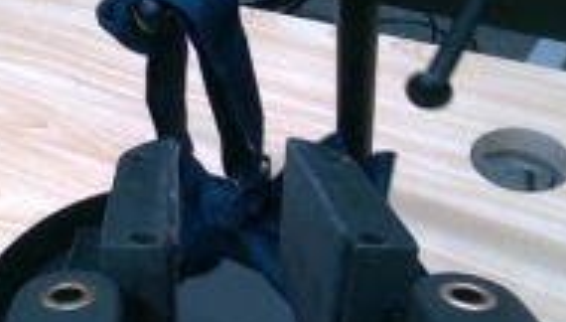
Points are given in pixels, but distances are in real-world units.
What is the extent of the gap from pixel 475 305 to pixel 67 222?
28.1cm

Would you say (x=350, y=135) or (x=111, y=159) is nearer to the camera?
(x=350, y=135)

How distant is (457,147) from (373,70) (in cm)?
19.6

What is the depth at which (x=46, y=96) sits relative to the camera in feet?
1.440

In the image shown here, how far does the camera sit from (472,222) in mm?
340

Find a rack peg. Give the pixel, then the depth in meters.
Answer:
(147, 10), 0.151 meters

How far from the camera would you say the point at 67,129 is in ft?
1.348

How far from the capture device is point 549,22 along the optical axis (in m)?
0.155

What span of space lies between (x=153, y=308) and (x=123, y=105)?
368mm

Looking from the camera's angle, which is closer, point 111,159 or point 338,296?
point 338,296

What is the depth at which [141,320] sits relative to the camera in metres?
0.074

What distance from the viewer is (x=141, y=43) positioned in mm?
163

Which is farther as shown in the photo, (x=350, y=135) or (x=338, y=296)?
(x=350, y=135)

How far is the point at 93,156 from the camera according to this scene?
1.286 ft

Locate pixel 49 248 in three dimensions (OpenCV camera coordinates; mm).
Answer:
(-121, 46, 321)

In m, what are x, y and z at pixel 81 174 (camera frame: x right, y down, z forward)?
(-0.123, 0.008, 0.381)

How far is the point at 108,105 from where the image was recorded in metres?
0.427

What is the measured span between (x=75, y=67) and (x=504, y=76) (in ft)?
0.947
